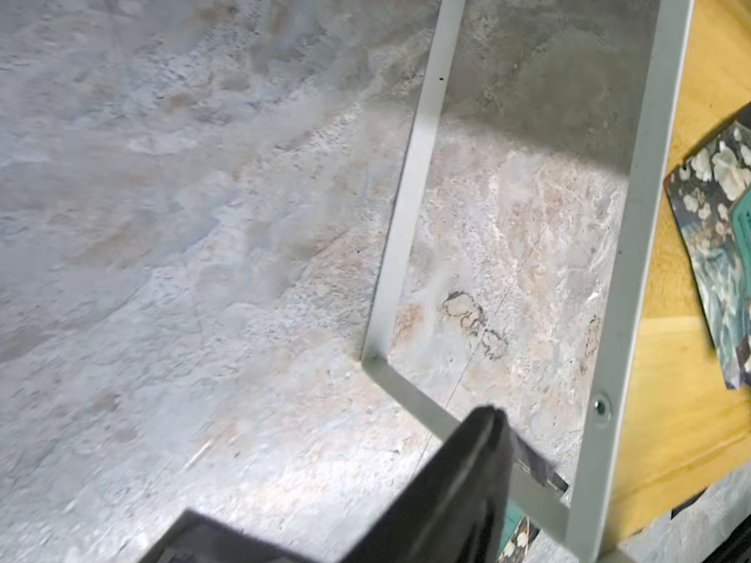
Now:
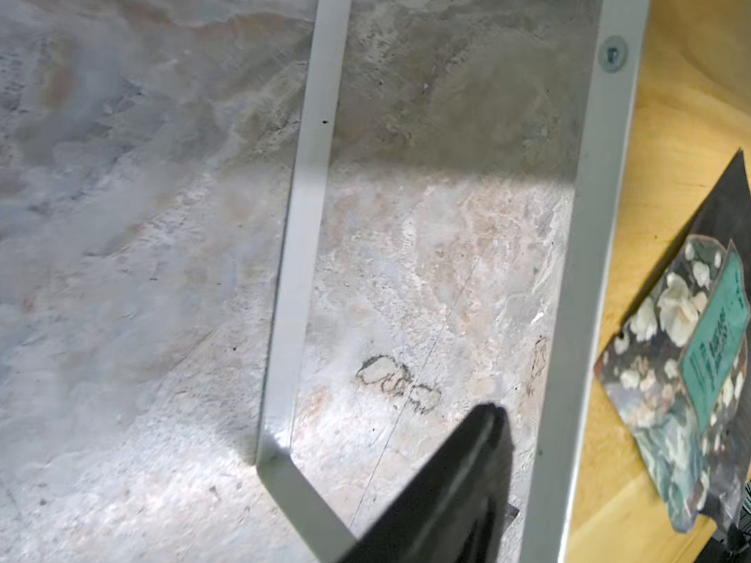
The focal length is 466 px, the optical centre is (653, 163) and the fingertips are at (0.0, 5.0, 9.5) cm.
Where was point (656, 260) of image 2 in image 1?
[712, 126]
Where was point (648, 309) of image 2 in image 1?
[705, 158]
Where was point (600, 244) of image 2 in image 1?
[669, 85]
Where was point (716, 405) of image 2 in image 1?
out of view
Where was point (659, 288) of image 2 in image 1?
[714, 147]
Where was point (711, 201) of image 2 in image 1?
out of view
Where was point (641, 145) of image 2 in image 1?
[701, 22]
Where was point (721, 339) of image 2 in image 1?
out of view
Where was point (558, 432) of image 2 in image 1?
[634, 229]
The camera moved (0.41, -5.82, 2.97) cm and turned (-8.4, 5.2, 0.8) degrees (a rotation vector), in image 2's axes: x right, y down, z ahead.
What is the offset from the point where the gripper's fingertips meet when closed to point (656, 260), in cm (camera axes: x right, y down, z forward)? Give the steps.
In image 1: (712, 126)
Lens distortion: small
Without the rotation = (712, 126) rotated by (8.4, -5.2, -0.8) degrees = (669, 56)
Disparity in y = 56 - 260 = -204 px
Pixels from centre = 56 - 163 = -107 px
Depth = (focal length * move down - pixels from centre * move ahead) / disparity = (466 * (-5.82) - (-107) * 2.97) / (-204) = (-2712.12 - (-317.79)) / (-204) = -2394.33 / (-204) = 11.7 cm
Right of the camera = (x - centre x) * depth / focal length = (656 - 653) * 11.7 / 466 = 0.1 cm
Down from the camera = (y - centre y) * depth / focal length = (260 - 163) * 11.7 / 466 = 2.4 cm
Offset = (right, down, depth) - fingertips = (0.1, 2.4, 11.7) - (0.0, 5.0, 9.5) = (0.1, -2.6, 2.2) cm
Would the fingertips close on that exact spot? no
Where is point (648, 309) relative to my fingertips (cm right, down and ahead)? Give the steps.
In image 1: (705, 158)
Lens distortion: small
Without the rotation = (705, 158) rotated by (8.4, -5.2, -0.8) degrees = (662, 89)
Disparity in y = 89 - 309 = -220 px
Pixels from centre = 89 - 163 = -74 px
Depth = (focal length * move down - pixels from centre * move ahead) / disparity = (466 * (-5.82) - (-74) * 2.97) / (-220) = (-2712.12 - (-219.78)) / (-220) = -2492.34 / (-220) = 11.3 cm
Right of the camera ≈ -0.1 cm
Down from the camera ≈ 3.3 cm
Offset = (right, down, depth) - fingertips = (-0.1, 3.3, 11.3) - (0.0, 5.0, 9.5) = (-0.1, -1.7, 1.8) cm
Would the fingertips close on that exact spot? no
